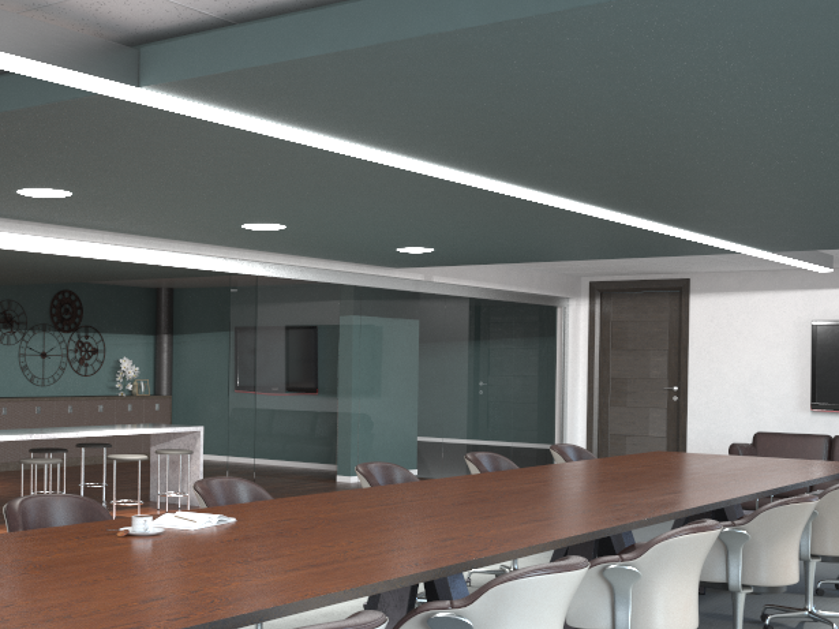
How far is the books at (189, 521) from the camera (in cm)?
418.1
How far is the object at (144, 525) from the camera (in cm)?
392.0
